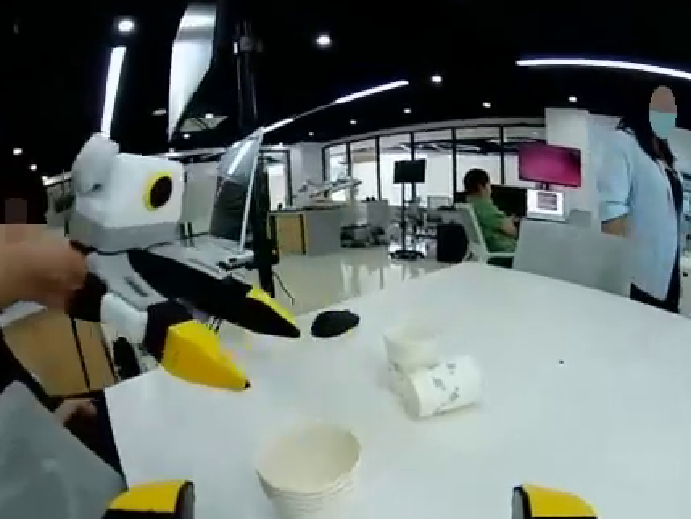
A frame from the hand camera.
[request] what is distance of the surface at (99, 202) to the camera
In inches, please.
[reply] about 7.0 inches
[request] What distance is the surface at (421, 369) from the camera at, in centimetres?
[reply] about 38.0 centimetres
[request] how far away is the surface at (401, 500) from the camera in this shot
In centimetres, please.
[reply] about 24.7 centimetres
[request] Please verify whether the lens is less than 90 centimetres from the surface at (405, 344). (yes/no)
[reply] yes
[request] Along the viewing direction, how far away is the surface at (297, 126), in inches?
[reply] about 229.3 inches
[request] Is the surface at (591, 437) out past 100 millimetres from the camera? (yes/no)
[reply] yes
